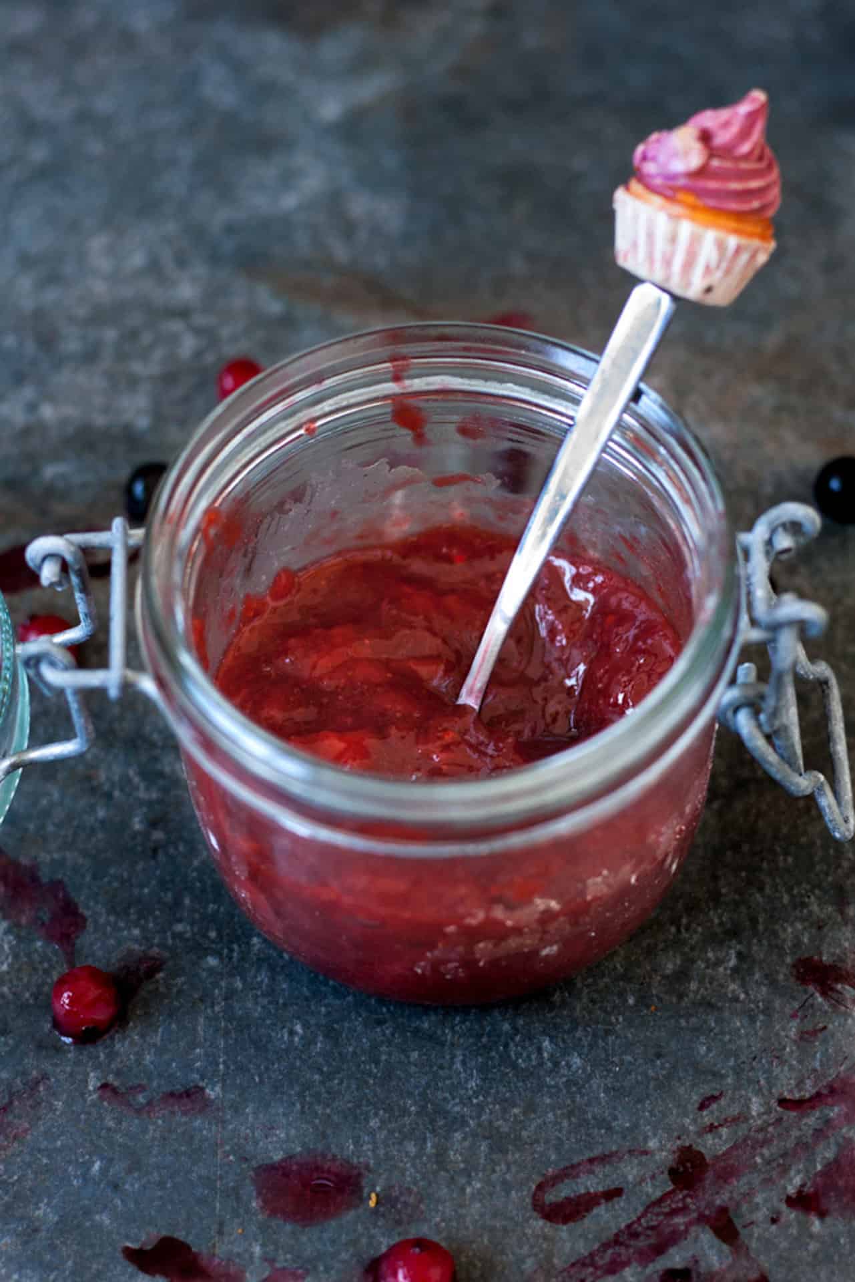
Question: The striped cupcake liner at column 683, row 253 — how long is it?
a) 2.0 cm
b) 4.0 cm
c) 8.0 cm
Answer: a

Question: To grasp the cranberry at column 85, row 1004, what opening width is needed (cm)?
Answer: 1.1 cm

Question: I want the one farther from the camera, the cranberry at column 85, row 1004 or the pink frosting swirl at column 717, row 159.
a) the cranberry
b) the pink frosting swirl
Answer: a

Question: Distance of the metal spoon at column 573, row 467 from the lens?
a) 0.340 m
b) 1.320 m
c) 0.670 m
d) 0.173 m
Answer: a

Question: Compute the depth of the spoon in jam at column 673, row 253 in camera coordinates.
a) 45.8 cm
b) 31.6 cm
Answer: b

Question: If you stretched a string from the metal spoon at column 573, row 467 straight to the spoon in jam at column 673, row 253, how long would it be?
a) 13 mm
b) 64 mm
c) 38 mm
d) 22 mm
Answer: c

